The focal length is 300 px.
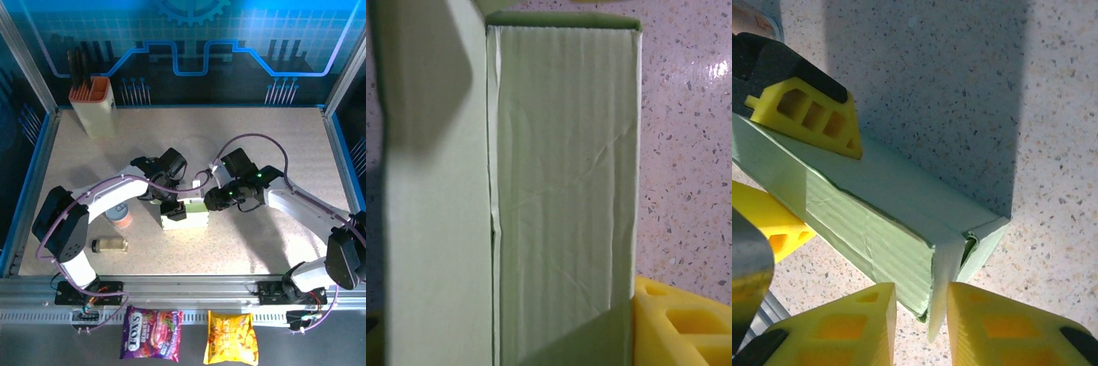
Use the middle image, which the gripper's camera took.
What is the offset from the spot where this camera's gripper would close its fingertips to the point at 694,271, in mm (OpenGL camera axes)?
(87, -21, -89)

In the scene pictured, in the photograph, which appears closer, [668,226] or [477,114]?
[477,114]

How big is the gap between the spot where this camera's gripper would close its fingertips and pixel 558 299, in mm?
22

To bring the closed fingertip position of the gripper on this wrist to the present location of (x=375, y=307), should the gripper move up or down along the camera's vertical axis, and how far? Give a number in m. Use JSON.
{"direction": "down", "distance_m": 0.037}

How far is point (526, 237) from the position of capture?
0.234 feet

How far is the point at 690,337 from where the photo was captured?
0.057 meters

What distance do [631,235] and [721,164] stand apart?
0.463 feet

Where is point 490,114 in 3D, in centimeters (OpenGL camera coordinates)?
(-1.4, 1.6, -6.9)

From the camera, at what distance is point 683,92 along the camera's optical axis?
17.7 cm

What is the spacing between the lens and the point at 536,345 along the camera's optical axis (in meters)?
0.072

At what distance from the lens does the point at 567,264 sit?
7.2 cm

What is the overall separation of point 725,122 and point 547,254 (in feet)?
0.536

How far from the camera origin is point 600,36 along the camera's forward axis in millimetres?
70

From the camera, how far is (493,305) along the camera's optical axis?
0.071m

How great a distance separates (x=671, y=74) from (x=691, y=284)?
130 mm

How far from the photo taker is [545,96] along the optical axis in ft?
0.230

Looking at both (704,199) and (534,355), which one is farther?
(704,199)

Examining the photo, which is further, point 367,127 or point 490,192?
point 367,127

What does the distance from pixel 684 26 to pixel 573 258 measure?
171 millimetres

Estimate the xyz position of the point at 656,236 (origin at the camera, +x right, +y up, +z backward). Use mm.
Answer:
(66, -33, -180)

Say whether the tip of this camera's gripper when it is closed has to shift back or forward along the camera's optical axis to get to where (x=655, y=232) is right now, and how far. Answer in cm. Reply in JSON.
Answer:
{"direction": "forward", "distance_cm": 8.7}

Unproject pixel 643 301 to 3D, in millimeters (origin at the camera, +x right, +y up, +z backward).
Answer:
(23, -29, -71)

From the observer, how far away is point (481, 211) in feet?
0.215

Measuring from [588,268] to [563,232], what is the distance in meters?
0.011

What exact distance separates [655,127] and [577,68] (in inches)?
4.79
